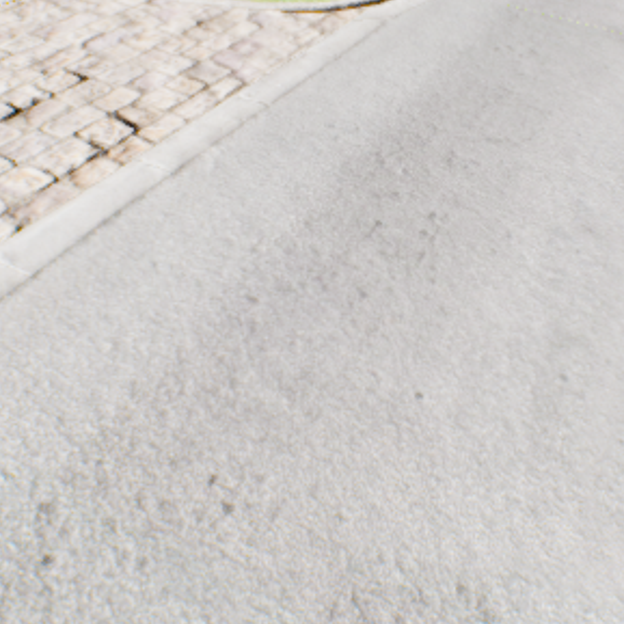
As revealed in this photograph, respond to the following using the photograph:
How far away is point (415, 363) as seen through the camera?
4229 millimetres

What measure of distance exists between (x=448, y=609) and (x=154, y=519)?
4.52 ft

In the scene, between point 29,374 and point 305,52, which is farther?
point 305,52

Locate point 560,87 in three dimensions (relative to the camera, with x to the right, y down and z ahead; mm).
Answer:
(2715, -2437, 6970)

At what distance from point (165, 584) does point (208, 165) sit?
318 centimetres

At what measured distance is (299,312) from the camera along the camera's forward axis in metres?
4.49

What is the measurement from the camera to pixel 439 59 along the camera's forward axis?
729 centimetres

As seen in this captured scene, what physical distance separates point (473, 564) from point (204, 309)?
2.11 metres

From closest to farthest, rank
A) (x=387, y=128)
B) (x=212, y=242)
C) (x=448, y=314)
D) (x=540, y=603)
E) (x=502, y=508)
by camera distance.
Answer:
(x=540, y=603) → (x=502, y=508) → (x=448, y=314) → (x=212, y=242) → (x=387, y=128)

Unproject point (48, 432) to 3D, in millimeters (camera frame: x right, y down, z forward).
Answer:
(-1280, 543, 3871)

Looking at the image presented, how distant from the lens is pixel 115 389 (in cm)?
406

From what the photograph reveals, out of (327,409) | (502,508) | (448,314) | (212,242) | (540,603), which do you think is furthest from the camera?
(212,242)

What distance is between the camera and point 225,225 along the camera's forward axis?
5048 millimetres

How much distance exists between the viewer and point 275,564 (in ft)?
11.3

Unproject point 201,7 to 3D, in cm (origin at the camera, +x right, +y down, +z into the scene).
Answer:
(-131, -359, 781)

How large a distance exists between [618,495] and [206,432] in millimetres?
2149

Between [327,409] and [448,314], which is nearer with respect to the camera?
[327,409]

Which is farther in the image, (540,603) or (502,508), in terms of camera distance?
(502,508)

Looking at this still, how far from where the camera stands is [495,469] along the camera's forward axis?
3.76m

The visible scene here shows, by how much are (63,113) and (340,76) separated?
2618mm

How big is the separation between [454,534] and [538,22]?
7197mm

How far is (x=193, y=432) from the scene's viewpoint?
388cm

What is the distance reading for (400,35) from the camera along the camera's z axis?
25.2ft
